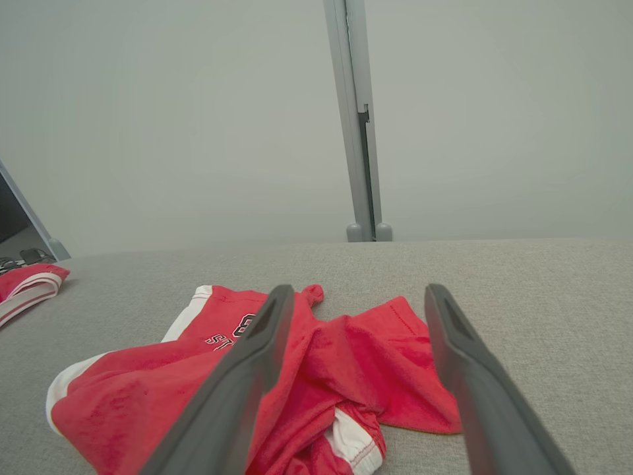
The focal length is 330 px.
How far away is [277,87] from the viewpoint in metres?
0.696

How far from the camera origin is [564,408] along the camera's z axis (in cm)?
19.7

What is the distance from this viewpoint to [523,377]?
0.224m

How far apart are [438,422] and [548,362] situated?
10.8 cm

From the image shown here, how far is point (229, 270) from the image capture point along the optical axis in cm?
45.3

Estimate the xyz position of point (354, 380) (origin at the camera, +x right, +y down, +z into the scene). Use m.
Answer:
(0.024, 0.091, 0.198)

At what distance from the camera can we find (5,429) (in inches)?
11.15

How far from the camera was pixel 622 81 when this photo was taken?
513 millimetres

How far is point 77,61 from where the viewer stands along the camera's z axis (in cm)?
78.4

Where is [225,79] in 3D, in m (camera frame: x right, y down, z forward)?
(-0.185, -0.323, 0.717)

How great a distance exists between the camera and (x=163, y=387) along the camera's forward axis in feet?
0.646

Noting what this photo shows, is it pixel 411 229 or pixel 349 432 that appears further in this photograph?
pixel 411 229

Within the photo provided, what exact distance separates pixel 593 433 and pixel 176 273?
1.587 ft

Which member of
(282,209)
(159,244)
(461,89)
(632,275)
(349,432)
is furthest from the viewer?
(159,244)

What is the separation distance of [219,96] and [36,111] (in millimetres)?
499

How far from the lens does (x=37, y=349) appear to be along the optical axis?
37.3 cm

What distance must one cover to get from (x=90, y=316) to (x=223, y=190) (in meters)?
0.490

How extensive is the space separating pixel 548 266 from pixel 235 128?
666 mm

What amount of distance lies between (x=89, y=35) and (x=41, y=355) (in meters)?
0.692

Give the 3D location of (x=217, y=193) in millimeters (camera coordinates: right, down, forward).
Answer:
(-246, -108, 861)

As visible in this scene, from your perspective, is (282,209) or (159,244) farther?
(159,244)

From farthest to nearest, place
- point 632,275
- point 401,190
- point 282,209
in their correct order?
1. point 282,209
2. point 401,190
3. point 632,275

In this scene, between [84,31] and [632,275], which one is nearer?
[632,275]
